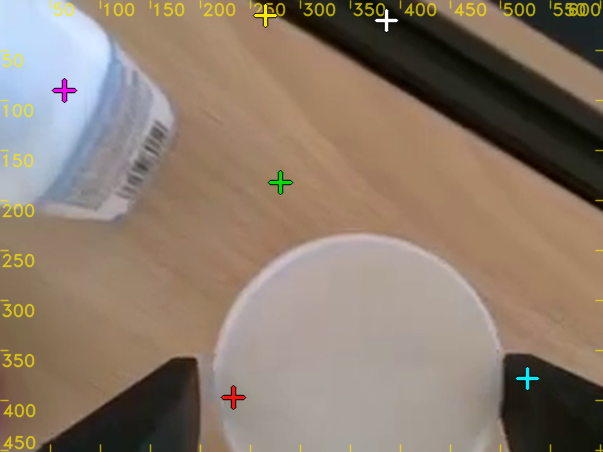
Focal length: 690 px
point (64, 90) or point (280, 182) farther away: point (280, 182)
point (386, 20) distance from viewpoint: 19.7 cm
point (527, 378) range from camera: 9.5 cm
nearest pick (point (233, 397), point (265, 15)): point (233, 397)
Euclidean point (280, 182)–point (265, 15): 4.2 cm
